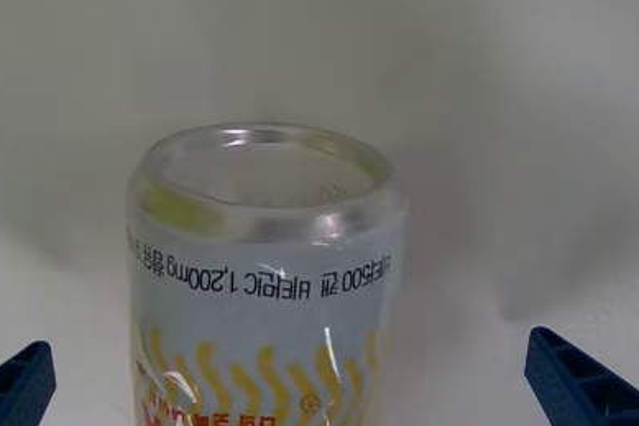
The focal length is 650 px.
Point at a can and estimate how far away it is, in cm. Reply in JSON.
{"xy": [263, 413], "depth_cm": 11.0}
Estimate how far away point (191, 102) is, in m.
0.146
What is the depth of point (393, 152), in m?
0.142
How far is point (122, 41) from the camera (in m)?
0.144
